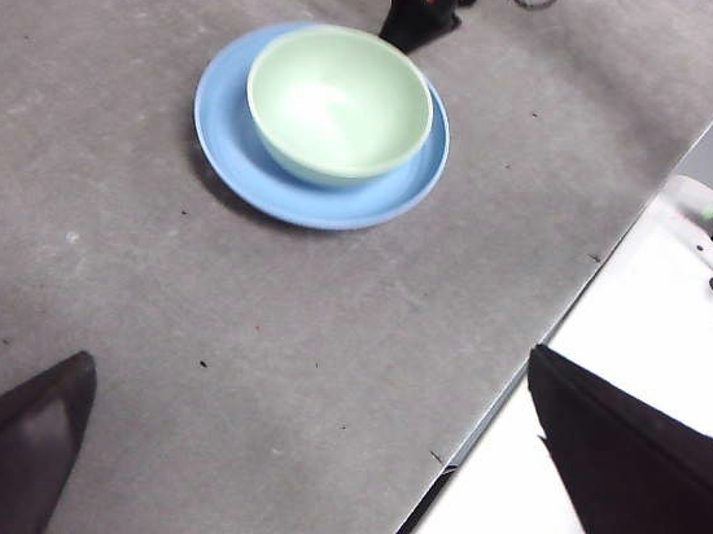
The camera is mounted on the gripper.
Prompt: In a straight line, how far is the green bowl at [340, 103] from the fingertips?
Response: Roughly 16.1 inches.

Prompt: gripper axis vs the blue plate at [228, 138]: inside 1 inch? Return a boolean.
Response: False

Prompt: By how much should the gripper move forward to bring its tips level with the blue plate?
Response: 14.5 inches ahead.

